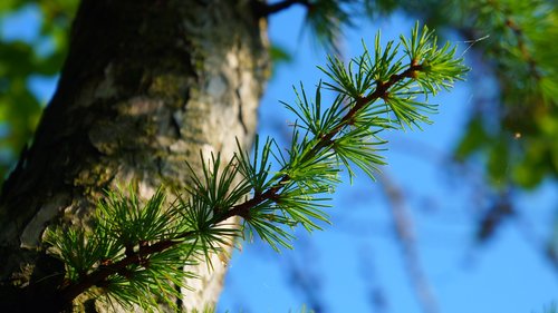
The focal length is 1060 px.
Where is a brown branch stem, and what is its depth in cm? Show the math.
Position in the image: (238, 208)
Edges: (67, 302), (419, 68)
Apparent size = sqrt((419 - 67)**2 + (302 - 68)**2) = 423 px
True size ~ 19.0 cm
Depth = focal length * true size / apparent size = 1060 * 19.0 / 423 = 47.6 cm
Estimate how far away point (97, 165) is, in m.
0.59
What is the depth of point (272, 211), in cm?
48.2
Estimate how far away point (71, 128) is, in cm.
63.0
